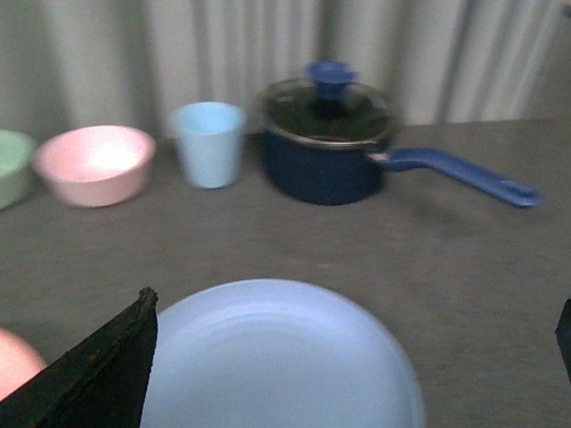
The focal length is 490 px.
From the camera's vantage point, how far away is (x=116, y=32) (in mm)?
580

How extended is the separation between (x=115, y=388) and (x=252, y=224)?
450 mm

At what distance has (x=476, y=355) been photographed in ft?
1.335

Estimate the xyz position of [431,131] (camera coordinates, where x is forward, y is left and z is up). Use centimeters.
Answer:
(71.8, -22.1, 12.5)

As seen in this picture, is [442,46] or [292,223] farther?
[442,46]

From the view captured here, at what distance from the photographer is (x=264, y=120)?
545 millimetres

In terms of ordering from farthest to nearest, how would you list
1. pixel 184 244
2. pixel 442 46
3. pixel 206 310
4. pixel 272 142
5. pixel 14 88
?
pixel 442 46 > pixel 14 88 > pixel 272 142 > pixel 184 244 > pixel 206 310

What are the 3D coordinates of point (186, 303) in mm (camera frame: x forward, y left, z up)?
(406, 81, -73)

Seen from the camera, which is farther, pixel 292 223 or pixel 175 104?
pixel 175 104

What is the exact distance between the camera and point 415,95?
70.7 cm

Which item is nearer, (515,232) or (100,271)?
(100,271)

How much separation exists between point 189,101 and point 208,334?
1.146 feet

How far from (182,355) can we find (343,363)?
0.128 metres

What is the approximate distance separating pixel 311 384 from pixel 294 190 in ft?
0.805

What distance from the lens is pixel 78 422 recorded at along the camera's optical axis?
0.074 metres

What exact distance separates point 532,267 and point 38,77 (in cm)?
62.1

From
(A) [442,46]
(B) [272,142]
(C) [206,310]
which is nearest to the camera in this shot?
(C) [206,310]

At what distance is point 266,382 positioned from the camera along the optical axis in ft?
1.235

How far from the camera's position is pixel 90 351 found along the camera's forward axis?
0.082m

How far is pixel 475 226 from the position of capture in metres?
0.543

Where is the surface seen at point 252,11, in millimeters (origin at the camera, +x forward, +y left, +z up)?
(584, 40, 245)

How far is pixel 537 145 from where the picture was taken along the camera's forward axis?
2.282ft

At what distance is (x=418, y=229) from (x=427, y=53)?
0.279 meters
